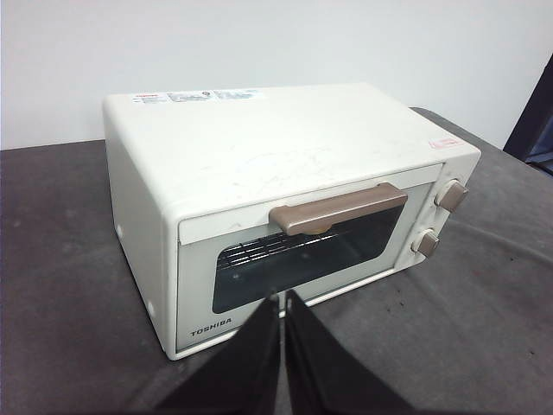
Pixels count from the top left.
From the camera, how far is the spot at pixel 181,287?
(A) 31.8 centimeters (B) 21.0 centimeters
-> (A)
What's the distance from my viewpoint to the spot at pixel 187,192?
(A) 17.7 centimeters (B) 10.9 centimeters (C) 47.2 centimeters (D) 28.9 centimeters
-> (D)
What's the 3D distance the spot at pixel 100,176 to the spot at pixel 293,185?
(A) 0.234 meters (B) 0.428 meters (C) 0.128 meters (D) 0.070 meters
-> (B)
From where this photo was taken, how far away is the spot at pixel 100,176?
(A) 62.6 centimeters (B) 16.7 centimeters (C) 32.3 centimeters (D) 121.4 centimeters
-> (A)
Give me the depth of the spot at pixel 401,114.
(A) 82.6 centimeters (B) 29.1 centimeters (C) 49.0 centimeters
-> (C)
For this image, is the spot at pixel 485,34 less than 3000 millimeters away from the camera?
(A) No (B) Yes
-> (B)
